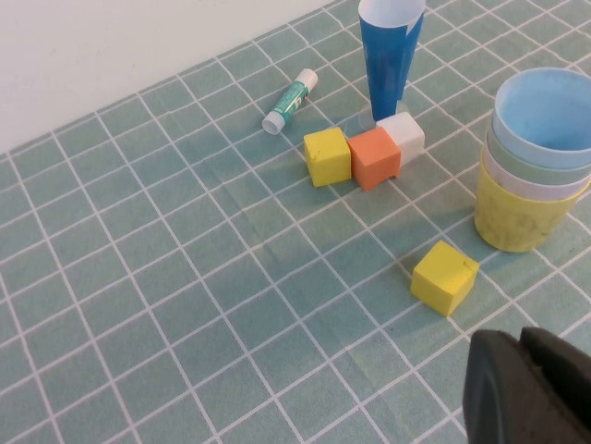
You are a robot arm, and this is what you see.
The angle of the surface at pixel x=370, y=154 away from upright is 87°.
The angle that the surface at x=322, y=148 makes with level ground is 2°.
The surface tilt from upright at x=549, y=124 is 7°.
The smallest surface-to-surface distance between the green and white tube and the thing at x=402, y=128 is 90 millimetres.
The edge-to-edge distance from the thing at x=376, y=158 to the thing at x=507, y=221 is 73 millimetres.
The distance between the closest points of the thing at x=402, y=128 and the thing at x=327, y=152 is 36 millimetres.
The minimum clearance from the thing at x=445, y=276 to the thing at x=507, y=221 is 33 millimetres.
